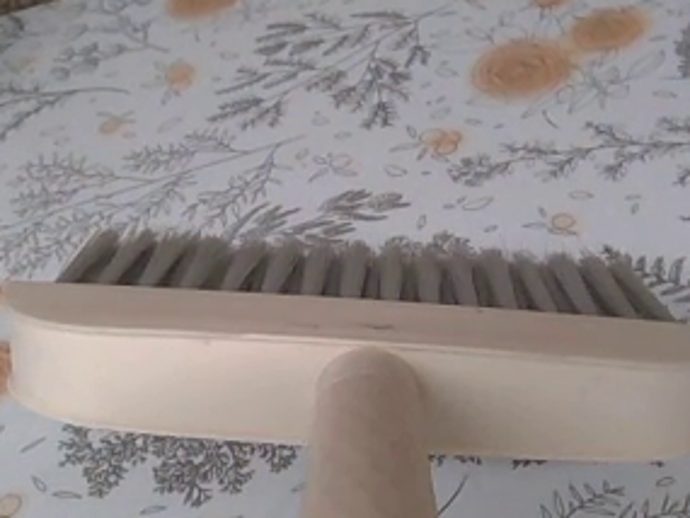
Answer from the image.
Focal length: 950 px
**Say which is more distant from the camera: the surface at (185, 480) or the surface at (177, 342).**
The surface at (185, 480)

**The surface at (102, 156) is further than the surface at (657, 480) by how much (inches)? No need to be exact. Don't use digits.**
Six inches

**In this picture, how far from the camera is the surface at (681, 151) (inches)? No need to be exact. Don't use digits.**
Fourteen inches

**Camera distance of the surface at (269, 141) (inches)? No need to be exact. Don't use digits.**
Sixteen inches

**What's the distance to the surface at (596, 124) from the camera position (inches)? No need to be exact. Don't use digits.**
Fourteen inches

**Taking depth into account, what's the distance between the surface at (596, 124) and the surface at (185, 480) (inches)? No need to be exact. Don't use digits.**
Eight inches

